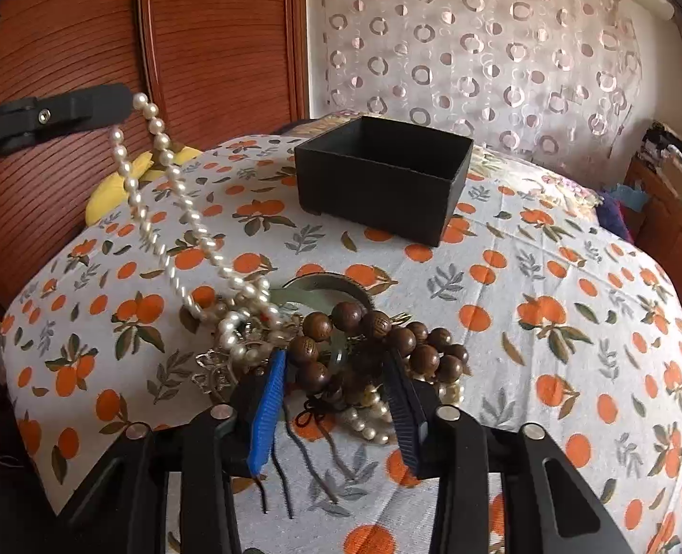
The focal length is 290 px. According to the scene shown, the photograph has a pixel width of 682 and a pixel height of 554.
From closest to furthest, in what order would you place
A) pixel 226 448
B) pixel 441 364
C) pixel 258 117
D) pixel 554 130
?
pixel 226 448 → pixel 441 364 → pixel 258 117 → pixel 554 130

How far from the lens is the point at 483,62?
134.1 centimetres

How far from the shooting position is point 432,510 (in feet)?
0.301

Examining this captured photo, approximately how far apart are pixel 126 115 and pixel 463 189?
29.8 centimetres

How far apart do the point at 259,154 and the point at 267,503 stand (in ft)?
1.246

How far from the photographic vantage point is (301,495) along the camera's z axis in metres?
0.099

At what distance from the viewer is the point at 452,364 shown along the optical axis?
4.65 inches

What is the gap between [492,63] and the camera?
51.96 inches

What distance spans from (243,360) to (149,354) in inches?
2.98

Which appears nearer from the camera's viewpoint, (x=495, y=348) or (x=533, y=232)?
(x=495, y=348)

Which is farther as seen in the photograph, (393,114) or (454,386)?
(393,114)

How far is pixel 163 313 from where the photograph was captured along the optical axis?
0.557 feet

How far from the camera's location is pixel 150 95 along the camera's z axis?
23.72 inches

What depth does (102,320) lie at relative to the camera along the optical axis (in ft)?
0.533

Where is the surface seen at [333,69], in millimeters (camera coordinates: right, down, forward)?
(-46, -1587, 1834)

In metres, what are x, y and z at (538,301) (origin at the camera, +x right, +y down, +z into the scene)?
(0.140, 0.016, 0.174)

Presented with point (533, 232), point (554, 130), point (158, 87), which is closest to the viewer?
point (533, 232)

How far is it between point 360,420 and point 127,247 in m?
0.253

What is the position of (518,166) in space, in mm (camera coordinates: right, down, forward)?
(759, -477, 1022)

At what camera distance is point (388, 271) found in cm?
19.6

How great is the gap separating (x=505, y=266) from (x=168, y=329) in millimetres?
241

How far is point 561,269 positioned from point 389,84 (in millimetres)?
2082

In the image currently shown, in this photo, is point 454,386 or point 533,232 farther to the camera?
point 533,232
